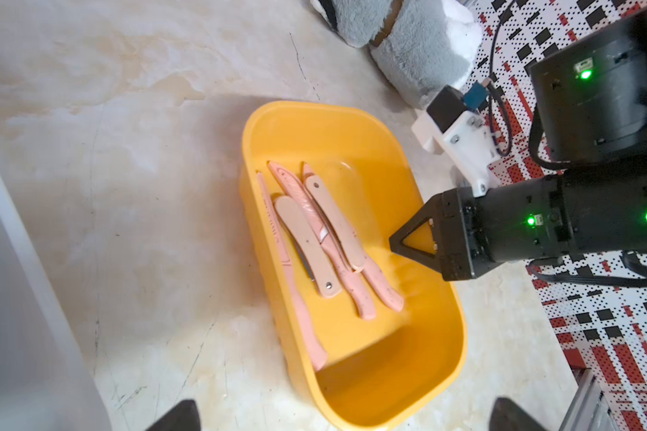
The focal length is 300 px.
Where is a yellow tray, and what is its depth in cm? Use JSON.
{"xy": [397, 357], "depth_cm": 30.1}
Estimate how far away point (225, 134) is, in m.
0.277
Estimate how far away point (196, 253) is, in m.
0.230
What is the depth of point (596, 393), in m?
0.551
